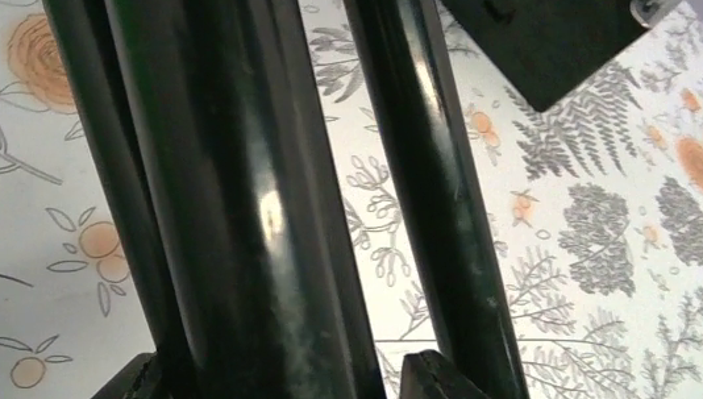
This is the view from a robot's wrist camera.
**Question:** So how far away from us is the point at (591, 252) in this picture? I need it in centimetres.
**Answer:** 30.1 centimeters.

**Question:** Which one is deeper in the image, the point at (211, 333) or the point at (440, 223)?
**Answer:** That would be the point at (440, 223).

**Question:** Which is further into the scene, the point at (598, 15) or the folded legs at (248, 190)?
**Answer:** It would be the point at (598, 15).

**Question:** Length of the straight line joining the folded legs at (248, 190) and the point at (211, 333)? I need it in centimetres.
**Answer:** My estimate is 1.9 centimeters.

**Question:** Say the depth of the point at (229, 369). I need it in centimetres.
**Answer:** Roughly 7.1 centimeters.

